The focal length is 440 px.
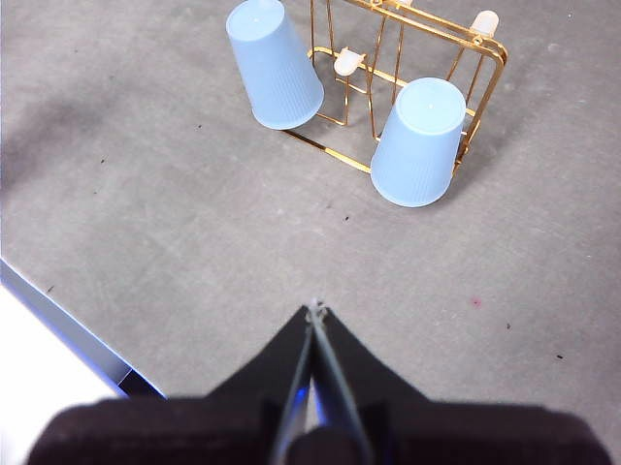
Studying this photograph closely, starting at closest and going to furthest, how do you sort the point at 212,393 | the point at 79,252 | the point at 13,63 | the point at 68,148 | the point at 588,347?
the point at 212,393, the point at 588,347, the point at 79,252, the point at 68,148, the point at 13,63

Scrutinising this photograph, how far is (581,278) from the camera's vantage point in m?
0.446

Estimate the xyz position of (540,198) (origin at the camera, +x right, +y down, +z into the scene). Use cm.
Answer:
(24.2, -3.6, 47.8)

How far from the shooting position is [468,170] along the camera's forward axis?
49.4 centimetres

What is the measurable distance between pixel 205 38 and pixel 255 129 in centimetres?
15.9

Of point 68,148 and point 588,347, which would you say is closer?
point 588,347

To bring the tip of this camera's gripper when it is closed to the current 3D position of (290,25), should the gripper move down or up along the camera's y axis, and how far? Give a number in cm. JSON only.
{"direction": "up", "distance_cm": 21.5}

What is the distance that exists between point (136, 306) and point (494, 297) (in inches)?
14.53

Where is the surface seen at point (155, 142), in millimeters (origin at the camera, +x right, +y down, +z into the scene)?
(-195, -106, 527)

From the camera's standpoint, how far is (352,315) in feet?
1.465

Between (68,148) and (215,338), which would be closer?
(215,338)

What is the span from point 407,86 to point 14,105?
1.641ft

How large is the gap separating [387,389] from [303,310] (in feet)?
0.146

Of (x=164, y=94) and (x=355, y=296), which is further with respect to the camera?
(x=164, y=94)

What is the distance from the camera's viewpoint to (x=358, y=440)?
74 mm

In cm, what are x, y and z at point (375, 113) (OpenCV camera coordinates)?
(6.8, -14.1, 52.6)

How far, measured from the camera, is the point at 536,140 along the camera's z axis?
19.76 inches

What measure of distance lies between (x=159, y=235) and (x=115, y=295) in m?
0.077

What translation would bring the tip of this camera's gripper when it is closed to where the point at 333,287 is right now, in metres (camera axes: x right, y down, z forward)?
(0.015, 0.030, 0.334)

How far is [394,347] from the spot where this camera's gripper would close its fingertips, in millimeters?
331

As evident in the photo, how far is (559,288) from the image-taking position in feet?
1.457

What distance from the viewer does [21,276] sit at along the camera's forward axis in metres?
0.477

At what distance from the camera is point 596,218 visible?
1.532ft

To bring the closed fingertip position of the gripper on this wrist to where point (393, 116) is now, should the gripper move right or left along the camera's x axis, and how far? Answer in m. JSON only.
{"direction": "right", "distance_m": 0.061}

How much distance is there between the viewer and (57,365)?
0.445 metres

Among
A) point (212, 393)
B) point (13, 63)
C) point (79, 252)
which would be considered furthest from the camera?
point (13, 63)

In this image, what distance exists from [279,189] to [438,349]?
0.240 metres
